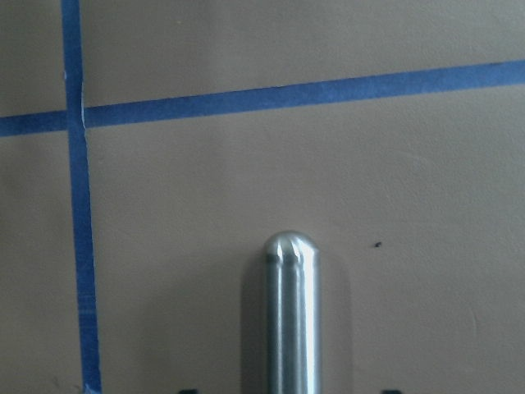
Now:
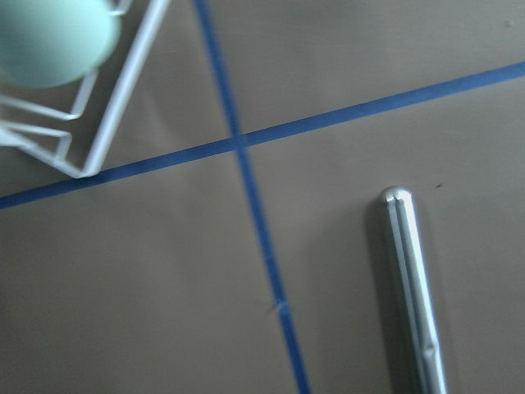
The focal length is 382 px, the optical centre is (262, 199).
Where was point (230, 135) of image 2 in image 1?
[66, 106]
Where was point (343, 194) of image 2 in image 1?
[220, 229]
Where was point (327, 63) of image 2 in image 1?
[230, 16]
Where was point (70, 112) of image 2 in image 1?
out of view
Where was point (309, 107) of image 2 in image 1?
[192, 80]
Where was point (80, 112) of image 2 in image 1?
out of view
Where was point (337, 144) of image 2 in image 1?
[225, 147]
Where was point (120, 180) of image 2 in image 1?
out of view
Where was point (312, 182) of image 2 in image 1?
[176, 202]
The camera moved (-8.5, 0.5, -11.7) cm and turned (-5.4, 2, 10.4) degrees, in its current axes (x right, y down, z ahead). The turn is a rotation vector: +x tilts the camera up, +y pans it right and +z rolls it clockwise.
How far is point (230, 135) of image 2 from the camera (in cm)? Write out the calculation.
In image 1: (66, 106)
Lens distortion: small
With the camera's turn undone = (66, 106) rotated by (5.4, -2, -10.4) degrees = (26, 105)
Disparity in x = 26 - 230 = -204 px
Pixels from centre = 26 - 262 = -236 px
Depth = (focal length * move right - pixels from centre * move ahead) / disparity = (382 * (-8.5) - (-236) * (-11.7)) / (-204) = (-3247 - 2761.2) / (-204) = -6008.2 / (-204) = 29.5 cm
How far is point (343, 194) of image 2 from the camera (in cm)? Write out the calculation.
In image 1: (220, 229)
Lens distortion: small
With the camera's turn undone = (220, 229) rotated by (5.4, -2, -10.4) degrees = (210, 201)
Disparity in x = 210 - 343 = -133 px
Pixels from centre = 210 - 262 = -52 px
Depth = (focal length * move right - pixels from centre * move ahead) / disparity = (382 * (-8.5) - (-52) * (-11.7)) / (-133) = (-3247 - 608.4) / (-133) = -3855.4 / (-133) = 29.0 cm
